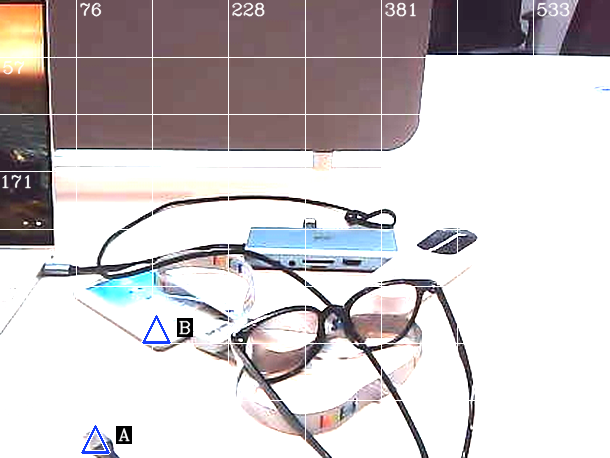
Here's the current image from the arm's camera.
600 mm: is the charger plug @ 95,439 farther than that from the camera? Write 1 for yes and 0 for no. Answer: 0
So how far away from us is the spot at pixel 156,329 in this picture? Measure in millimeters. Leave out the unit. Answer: 425
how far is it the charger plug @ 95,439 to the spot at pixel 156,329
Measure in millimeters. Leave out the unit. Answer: 148
